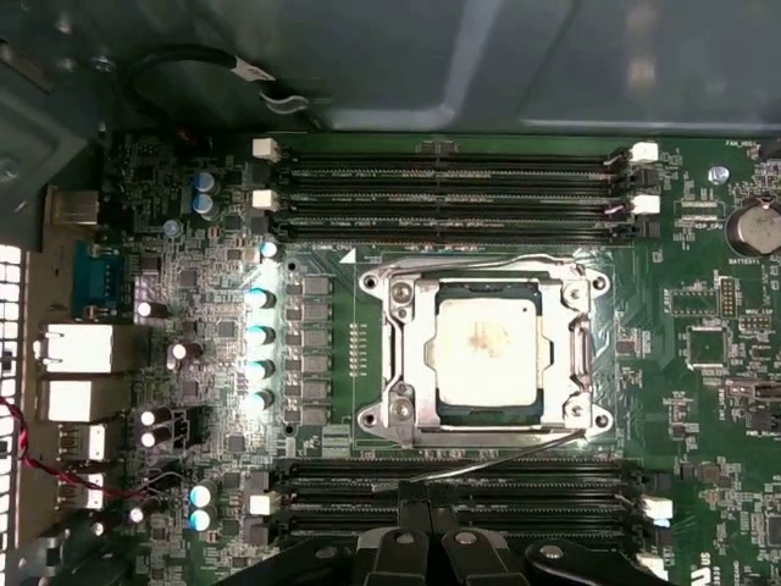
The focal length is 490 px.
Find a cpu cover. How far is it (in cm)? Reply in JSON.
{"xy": [488, 426], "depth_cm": 18.9}
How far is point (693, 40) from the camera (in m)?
0.140
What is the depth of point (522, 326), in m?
0.190
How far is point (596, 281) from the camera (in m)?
0.200
